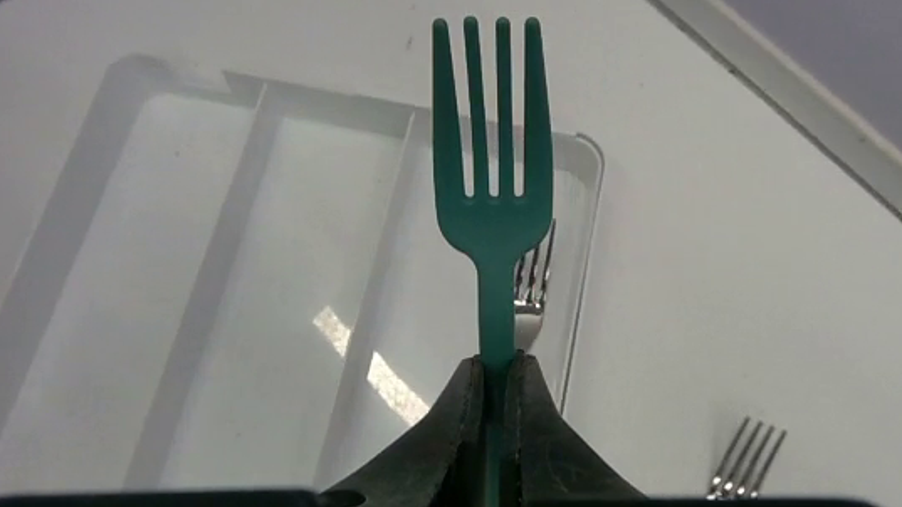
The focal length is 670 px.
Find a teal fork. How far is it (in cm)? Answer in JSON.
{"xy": [494, 229], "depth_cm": 13.1}
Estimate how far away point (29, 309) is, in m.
0.326
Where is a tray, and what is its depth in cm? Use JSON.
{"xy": [237, 308], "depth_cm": 33.3}
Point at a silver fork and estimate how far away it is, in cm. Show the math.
Pixel: (744, 464)
Opposite edges: (725, 454), (766, 473)
Apparent size = √((766 - 725)² + (473 - 454)²) = 45 px
Real size ≈ 2.3 cm
Distance from the camera = focal length × real size / apparent size = 670 × 2.3 / 45 = 34.2 cm
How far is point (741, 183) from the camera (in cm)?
37.9
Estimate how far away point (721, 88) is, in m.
0.397
